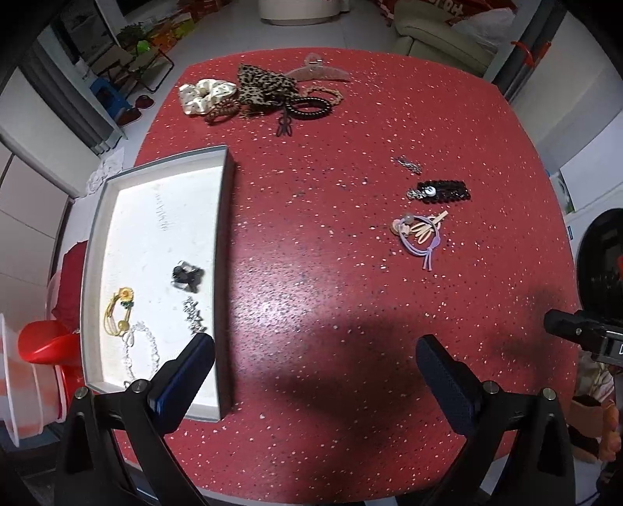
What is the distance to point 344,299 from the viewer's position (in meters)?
0.233

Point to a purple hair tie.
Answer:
(421,233)

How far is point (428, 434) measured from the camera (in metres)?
0.197

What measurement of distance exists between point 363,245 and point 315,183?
0.295ft

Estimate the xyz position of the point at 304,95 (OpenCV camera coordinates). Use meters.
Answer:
(-0.015, -0.258, 0.296)

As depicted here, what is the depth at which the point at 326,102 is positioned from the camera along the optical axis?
0.924ft

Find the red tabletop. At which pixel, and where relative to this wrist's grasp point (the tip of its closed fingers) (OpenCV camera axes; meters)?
[331,272], offset (0.017, -0.029, 0.109)

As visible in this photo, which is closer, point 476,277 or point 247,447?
point 247,447

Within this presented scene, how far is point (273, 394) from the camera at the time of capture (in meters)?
0.211

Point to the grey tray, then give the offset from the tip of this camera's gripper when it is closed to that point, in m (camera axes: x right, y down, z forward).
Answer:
(224,233), offset (-0.093, -0.069, 0.104)

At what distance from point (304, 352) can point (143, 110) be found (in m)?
1.829

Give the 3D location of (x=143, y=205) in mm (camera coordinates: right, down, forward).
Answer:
(-229, -82, 257)

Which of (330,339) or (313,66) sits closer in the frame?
(330,339)

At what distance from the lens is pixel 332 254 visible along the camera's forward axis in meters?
0.244

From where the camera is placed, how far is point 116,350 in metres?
0.213

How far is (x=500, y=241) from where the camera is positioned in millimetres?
249

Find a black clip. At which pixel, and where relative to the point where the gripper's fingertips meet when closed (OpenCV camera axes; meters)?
(188,276), offset (-0.125, -0.025, 0.085)

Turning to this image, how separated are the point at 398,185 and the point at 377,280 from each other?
0.393ft

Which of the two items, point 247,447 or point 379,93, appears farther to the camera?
point 379,93

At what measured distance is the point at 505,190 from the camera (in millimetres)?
269

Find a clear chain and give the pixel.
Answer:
[139, 350]

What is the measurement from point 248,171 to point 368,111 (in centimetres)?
19.8

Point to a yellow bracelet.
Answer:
(118,311)
